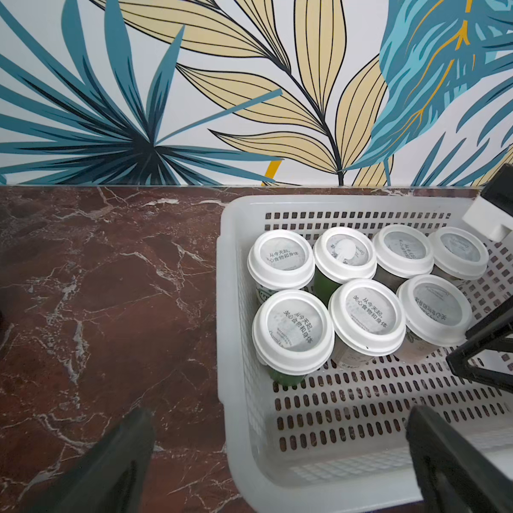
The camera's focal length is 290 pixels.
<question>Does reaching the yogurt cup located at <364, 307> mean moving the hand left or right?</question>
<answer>Right.</answer>
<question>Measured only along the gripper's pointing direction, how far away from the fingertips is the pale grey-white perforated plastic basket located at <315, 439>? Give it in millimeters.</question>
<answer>104 mm.</answer>
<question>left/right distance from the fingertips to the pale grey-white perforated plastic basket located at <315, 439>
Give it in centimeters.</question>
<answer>3.4 cm to the right.</answer>
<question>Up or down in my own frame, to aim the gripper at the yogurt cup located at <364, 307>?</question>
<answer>Down.</answer>
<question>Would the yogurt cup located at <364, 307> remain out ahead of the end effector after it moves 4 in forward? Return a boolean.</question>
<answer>True</answer>
